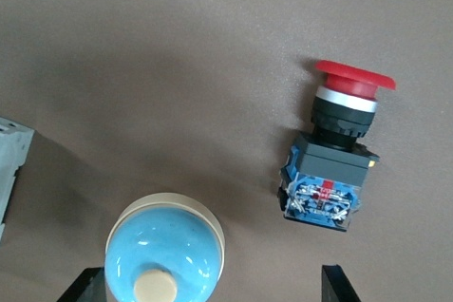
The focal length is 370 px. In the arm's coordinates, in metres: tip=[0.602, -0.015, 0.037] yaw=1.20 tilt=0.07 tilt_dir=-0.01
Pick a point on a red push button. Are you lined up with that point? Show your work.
Red push button: at (335, 152)
Going straight down, the gripper lands at: (214, 252)
Offset right in the image ~ 0.058 m
Offset up in the image ~ 0.050 m
Image right, in the arm's axes = (cos(yaw), sin(yaw)) = (cos(1.20), sin(1.20)) = (0.362, 0.932)
Image up, in the arm's axes = (-sin(yaw), cos(yaw)) = (-0.932, 0.362)
Move = offset right * image right + offset up * image up = 0.058 * (0.362, 0.932) + 0.050 * (-0.932, 0.362) = (-0.026, 0.072) m
Target = tip + move = (0.602, -0.015) + (-0.026, 0.072) = (0.576, 0.057) m
Length of the move = sqrt((-0.026)**2 + 0.072**2) = 0.077 m
Lined up (within 0.02 m)? 0.077 >= 0.02, so no
